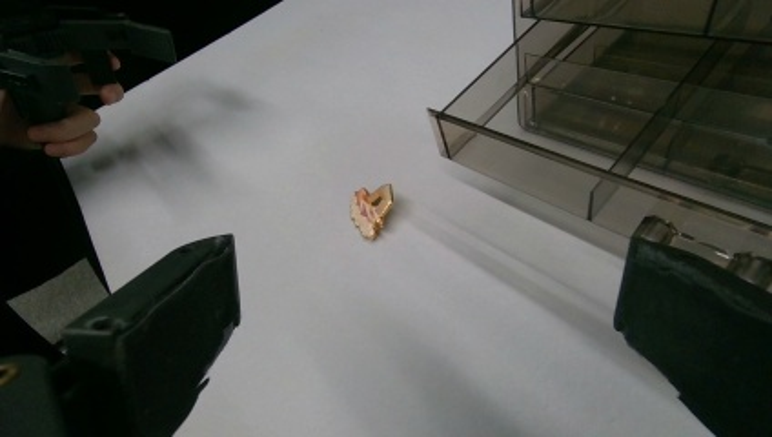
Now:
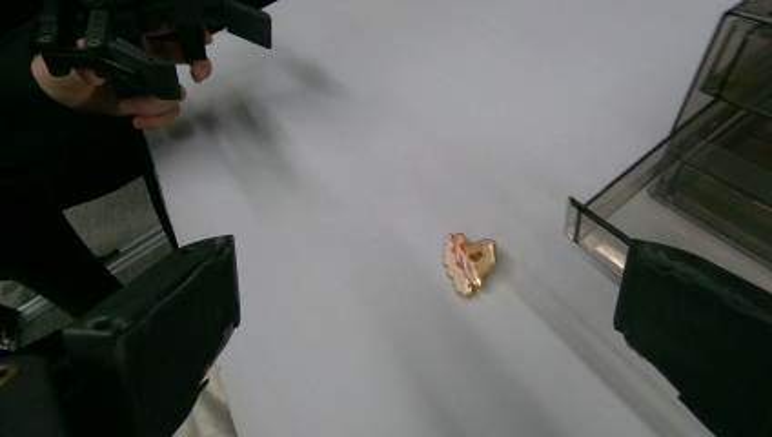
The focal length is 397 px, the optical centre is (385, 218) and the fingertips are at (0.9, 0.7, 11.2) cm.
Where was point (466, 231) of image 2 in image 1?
[367, 185]
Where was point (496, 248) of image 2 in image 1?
[392, 190]
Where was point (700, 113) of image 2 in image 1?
[527, 33]
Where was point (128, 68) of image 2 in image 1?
[19, 73]
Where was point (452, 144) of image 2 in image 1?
[354, 123]
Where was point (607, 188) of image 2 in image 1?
[461, 94]
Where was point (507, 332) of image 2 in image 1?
[409, 259]
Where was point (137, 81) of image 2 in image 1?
[31, 86]
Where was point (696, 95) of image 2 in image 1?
[519, 20]
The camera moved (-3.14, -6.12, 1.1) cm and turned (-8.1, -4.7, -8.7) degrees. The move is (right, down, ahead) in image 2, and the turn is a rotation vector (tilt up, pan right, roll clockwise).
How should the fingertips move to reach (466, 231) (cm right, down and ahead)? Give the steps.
Same point in image 1: (367, 185)
Lens distortion: small
Without the rotation = (367, 185) rotated by (8.1, 4.7, 8.7) degrees = (409, 128)
Shift in y = 128 - 231 = -103 px
Pixels from centre = 128 - 218 = -90 px
Depth = (focal length * move down - pixels from centre * move ahead) / shift = (397 * (-6.12) - (-90) * 1.1) / (-103) = (-2429.64 - (-99)) / (-103) = -2330.64 / (-103) = 22.6 cm
Right of the camera = (x - centre x) * depth / focal length = (466 - 385) * 22.6 / 397 = 4.6 cm
Down from the camera = (y - centre y) * depth / focal length = (231 - 218) * 22.6 / 397 = 0.7 cm
From the fingertips = (right, down, depth) - fingertips = (4.6, 0.7, 22.6) - (0.9, 0.7, 11.2) = (3.7, 0.0, 11.4) cm
If I closed now, would that point be between the fingertips? no
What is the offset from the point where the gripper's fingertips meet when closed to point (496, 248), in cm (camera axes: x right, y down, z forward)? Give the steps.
Same point in image 1: (392, 190)
Lens distortion: small
Without the rotation = (392, 190) rotated by (8.1, 4.7, 8.7) degrees = (434, 136)
Shift in y = 136 - 248 = -112 px
Pixels from centre = 136 - 218 = -82 px
Depth = (focal length * move down - pixels from centre * move ahead) / shift = (397 * (-6.12) - (-82) * 1.1) / (-112) = (-2429.64 - (-90.2)) / (-112) = -2339.44 / (-112) = 20.9 cm
Right of the camera = (x - centre x) * depth / focal length = (496 - 385) * 20.9 / 397 = 5.8 cm
Down from the camera = (y - centre y) * depth / focal length = (248 - 218) * 20.9 / 397 = 1.6 cm
From the fingertips = (right, down, depth) - fingertips = (5.8, 1.6, 20.9) - (0.9, 0.7, 11.2) = (4.9, 0.9, 9.7) cm
If I closed now, would that point be between the fingertips? no
